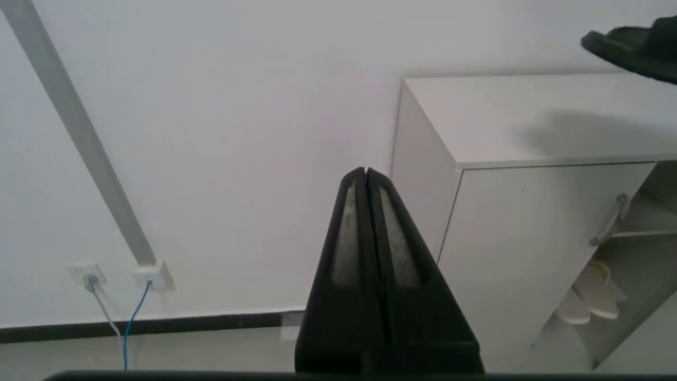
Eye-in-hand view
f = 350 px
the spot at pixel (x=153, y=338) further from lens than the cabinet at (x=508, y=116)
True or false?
true
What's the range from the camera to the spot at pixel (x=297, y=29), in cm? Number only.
45.7
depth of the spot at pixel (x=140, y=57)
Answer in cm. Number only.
46.1
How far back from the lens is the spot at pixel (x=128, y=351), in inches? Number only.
32.3
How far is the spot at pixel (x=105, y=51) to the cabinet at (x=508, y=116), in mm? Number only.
512
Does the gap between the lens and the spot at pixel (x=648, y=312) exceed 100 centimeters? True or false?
false
